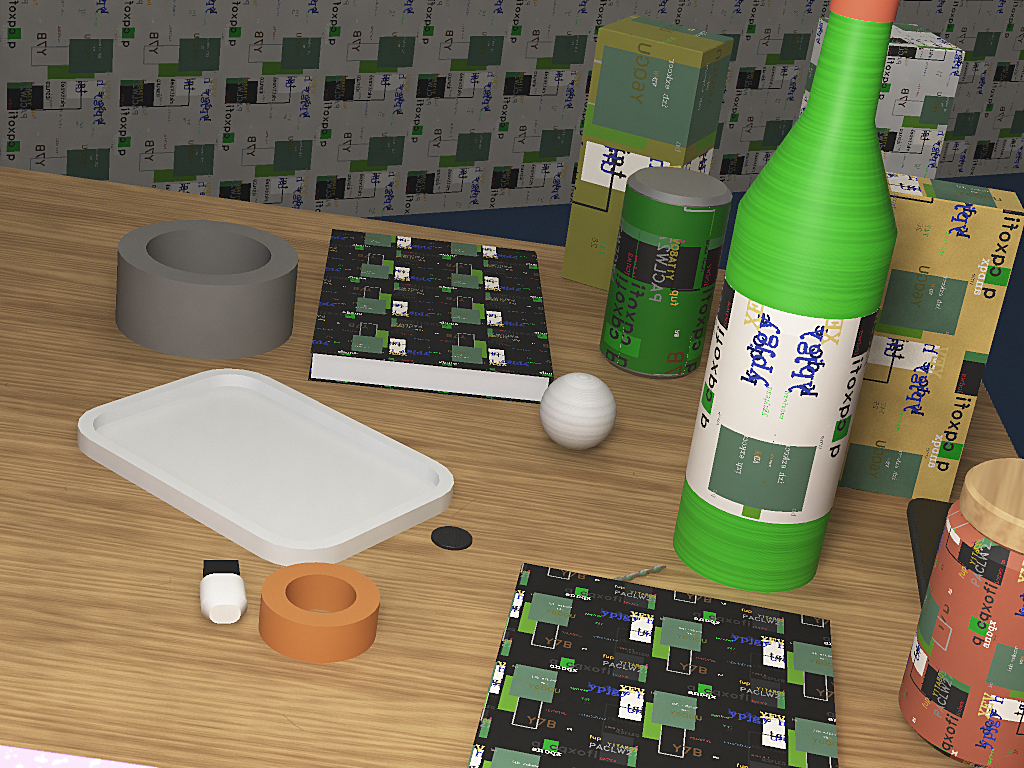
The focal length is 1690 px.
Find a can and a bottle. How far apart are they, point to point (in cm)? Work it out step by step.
Can: pixel (664, 272), depth ~ 103.4 cm
Bottle: pixel (794, 327), depth ~ 78.7 cm
Difference across the image ~ 5.7 cm
Depth difference = 103.4 - 78.7 = 24.7 cm
Distance = sqrt(difference across the image**2 + depth difference**2) = sqrt(5.7**2 + 24.7**2) = 25.3 cm
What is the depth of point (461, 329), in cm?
105.2
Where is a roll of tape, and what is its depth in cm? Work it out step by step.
Position in the image: (205, 301)
Edges: (117, 283), (294, 295)
Apparent size = sqrt((294 - 117)**2 + (295 - 283)**2) = 177 px
Actual size ~ 10.5 cm
Depth = focal length * actual size / apparent size = 1690 * 10.5 / 177 = 100.3 cm
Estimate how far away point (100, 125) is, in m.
3.624
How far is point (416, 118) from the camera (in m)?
4.018
